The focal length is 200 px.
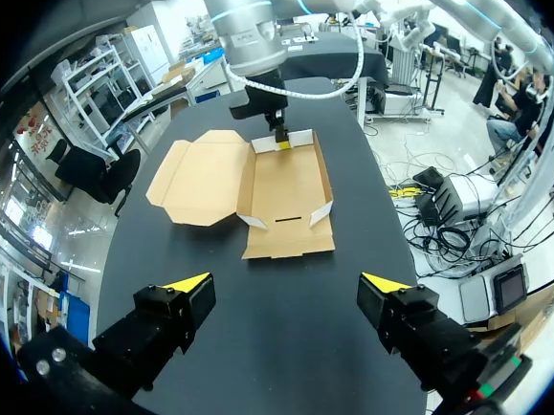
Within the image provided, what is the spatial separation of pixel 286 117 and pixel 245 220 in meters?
0.355

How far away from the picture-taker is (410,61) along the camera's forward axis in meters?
1.173

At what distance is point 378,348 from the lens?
0.202 m

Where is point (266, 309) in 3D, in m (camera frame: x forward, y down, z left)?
(0.273, 0.152, 0.017)

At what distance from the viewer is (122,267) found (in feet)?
1.230

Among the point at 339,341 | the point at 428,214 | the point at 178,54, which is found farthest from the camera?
the point at 178,54

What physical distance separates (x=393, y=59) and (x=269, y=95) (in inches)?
75.70

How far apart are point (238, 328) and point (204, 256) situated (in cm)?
14.5

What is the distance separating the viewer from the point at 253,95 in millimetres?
316

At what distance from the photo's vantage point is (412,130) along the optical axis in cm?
144.3

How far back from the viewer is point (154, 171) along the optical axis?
553 mm

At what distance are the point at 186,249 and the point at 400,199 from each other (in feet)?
3.840

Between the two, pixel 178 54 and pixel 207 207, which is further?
pixel 178 54

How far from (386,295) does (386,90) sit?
5.969 feet

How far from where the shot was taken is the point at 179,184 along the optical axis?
0.345 m

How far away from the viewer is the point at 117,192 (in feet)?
4.244

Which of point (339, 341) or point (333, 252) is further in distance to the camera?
point (333, 252)

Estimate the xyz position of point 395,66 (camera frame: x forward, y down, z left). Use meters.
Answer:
(1.319, -1.359, -1.115)

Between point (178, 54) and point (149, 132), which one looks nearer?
point (149, 132)

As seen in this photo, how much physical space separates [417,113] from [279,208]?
1.908 metres

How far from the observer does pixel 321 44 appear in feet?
3.592

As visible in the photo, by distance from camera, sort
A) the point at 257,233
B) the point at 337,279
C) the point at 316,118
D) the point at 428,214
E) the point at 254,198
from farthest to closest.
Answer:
the point at 428,214 → the point at 316,118 → the point at 254,198 → the point at 257,233 → the point at 337,279

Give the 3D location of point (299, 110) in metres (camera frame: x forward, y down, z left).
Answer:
(0.551, -0.291, -0.064)
